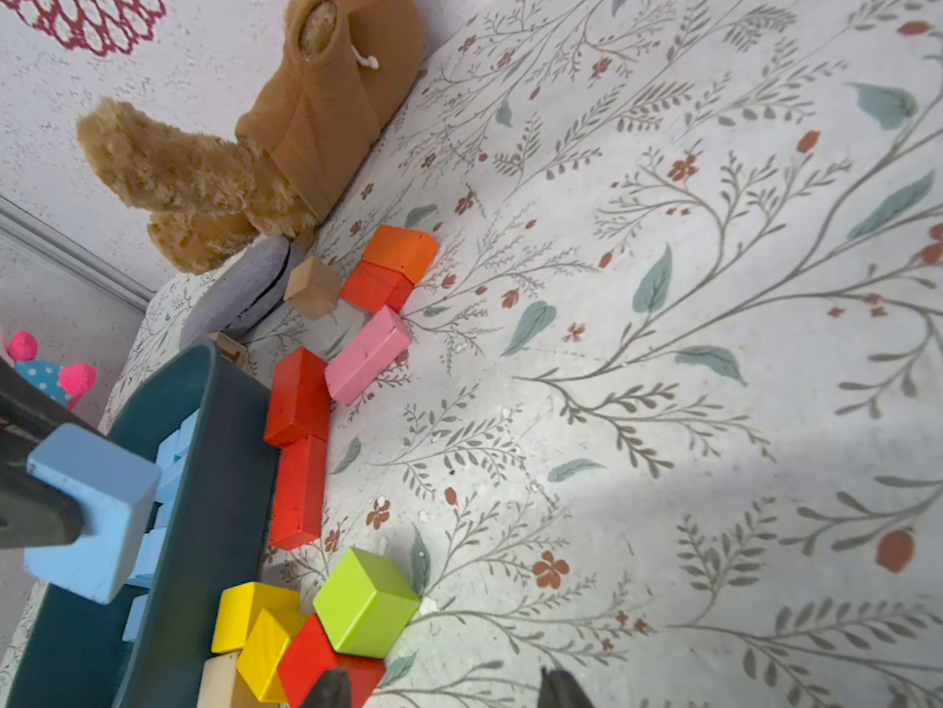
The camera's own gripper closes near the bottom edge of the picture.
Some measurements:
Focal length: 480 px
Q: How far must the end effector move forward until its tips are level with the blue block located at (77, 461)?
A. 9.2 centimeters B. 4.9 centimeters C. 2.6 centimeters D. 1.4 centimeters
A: B.
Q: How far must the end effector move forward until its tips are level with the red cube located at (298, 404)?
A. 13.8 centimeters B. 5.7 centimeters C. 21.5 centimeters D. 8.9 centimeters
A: C.
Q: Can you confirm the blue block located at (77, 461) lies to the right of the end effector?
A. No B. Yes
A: A.
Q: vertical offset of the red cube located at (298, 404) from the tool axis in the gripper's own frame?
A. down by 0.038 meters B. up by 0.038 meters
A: A.
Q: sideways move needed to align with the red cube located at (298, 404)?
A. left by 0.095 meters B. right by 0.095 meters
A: A.
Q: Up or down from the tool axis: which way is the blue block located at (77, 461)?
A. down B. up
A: B.
